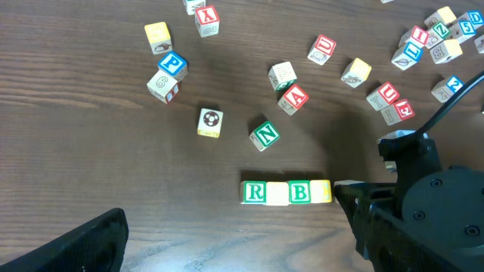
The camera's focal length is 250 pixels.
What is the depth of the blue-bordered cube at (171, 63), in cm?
33.0
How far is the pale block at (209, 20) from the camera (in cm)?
37.5
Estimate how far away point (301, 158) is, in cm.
36.9
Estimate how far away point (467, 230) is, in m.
0.147
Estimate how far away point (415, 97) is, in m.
0.432
